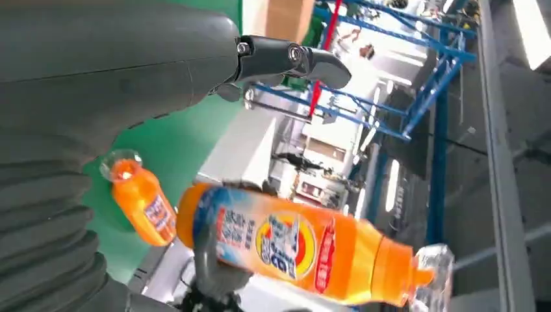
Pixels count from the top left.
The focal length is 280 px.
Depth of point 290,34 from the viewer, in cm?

Approximately 94.7 centimeters.

